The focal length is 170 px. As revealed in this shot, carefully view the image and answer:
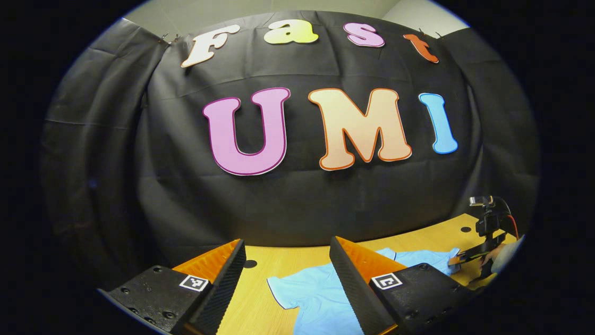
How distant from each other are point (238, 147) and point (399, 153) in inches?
21.29

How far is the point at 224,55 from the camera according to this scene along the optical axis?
56.2cm

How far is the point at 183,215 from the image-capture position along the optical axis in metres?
0.538

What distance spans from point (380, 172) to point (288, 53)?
2.034ft

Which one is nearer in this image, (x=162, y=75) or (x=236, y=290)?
(x=236, y=290)

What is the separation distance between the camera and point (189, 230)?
0.539 metres

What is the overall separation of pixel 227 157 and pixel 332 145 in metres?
0.341

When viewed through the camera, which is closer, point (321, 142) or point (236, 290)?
point (236, 290)

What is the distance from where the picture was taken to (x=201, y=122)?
537 millimetres

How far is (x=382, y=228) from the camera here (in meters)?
0.519

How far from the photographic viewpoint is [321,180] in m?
0.521

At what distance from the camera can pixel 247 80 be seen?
1.776 ft

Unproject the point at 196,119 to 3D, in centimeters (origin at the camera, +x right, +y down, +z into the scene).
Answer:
(-38.0, -20.7, 53.8)

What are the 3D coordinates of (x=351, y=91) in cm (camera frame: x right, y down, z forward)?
(19.2, -30.1, 51.8)

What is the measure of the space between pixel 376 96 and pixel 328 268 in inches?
25.36

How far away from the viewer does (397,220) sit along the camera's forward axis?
507 millimetres

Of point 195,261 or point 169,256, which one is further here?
point 169,256
